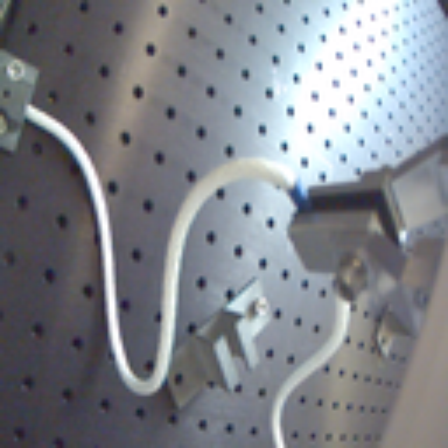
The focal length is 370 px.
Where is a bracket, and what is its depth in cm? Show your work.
Location: (208, 358)
Opposite edges: (176, 399), (268, 307)
Span in pixels = sqrt((268 - 176)^2 + (399 - 307)^2) = 130 px
Physical span ≈ 8.4 cm
Depth = focal length * physical span / span in pixels = 370 * 8.4 / 130 = 23.9 cm
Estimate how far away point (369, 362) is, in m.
0.365
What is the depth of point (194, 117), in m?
0.247
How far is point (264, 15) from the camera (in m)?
0.283
